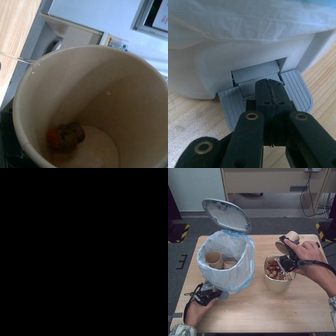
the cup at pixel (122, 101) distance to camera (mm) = 116
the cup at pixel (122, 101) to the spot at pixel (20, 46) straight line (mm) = 386
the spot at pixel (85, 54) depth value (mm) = 98
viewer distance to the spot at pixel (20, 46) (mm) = 418
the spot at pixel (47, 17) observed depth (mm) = 1531
